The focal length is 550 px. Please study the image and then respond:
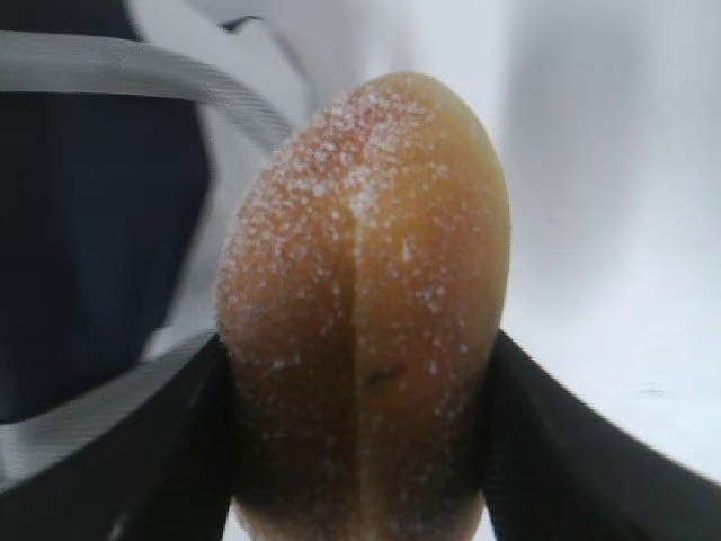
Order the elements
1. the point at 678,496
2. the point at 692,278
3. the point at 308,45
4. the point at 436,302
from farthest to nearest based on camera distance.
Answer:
the point at 308,45 → the point at 692,278 → the point at 436,302 → the point at 678,496

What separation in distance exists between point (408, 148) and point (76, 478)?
72 millimetres

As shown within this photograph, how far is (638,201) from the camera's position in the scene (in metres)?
0.224

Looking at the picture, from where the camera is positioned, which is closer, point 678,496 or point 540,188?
point 678,496

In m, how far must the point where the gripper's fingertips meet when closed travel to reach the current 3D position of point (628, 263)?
0.155

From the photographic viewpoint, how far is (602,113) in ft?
0.746

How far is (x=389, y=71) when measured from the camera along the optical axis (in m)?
0.284

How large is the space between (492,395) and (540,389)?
0.011m

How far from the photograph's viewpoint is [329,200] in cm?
9.7

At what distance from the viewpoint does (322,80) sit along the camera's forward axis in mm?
310

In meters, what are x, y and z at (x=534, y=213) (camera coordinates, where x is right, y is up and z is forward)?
(0.077, 0.016, 0.248)

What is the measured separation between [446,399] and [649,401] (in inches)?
6.91

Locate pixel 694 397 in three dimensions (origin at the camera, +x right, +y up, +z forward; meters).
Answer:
(0.131, -0.058, 0.220)

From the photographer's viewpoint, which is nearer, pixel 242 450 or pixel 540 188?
pixel 242 450

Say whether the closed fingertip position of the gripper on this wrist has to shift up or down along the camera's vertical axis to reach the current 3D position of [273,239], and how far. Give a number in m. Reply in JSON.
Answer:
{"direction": "up", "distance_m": 0.027}

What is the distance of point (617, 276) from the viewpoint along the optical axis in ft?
0.758

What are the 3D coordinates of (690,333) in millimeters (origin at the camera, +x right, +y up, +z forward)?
(128, -32, 218)

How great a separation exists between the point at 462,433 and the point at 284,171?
0.186 feet

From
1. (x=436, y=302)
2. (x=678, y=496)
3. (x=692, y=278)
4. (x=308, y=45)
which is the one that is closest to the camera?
(x=678, y=496)

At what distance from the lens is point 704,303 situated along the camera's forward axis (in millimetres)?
213

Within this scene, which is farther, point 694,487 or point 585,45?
point 585,45

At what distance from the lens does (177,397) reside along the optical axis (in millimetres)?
88

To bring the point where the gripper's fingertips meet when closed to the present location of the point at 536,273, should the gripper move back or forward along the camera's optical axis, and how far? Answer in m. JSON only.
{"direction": "forward", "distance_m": 0.131}

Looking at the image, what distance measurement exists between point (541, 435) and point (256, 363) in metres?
0.049

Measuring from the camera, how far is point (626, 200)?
0.226 meters

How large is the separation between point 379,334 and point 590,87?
0.601 ft

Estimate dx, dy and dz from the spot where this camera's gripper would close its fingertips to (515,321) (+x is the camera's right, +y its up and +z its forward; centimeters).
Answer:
(7.3, -0.8, 14.0)
